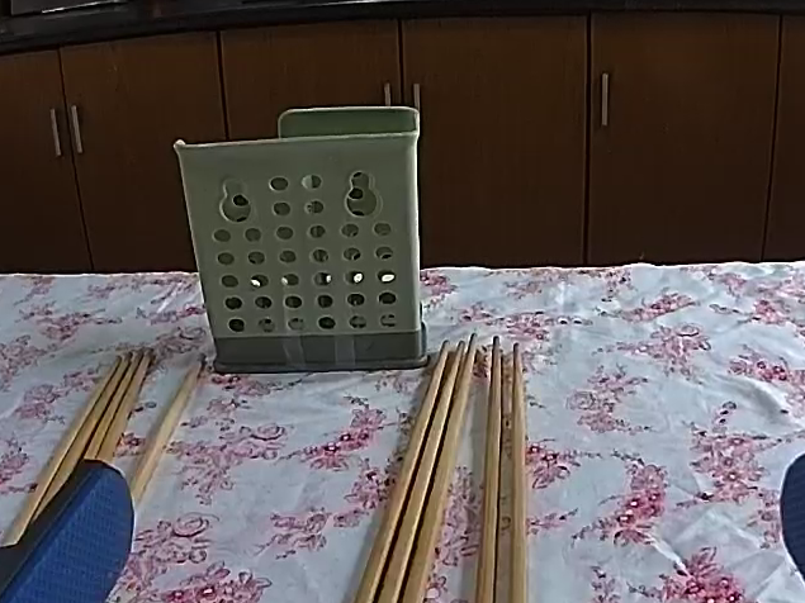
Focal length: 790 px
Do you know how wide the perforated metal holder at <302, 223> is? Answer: 0.122 m.
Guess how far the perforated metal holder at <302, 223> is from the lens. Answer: 0.403 m.
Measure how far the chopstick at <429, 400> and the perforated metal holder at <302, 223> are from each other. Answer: 0.113 m.
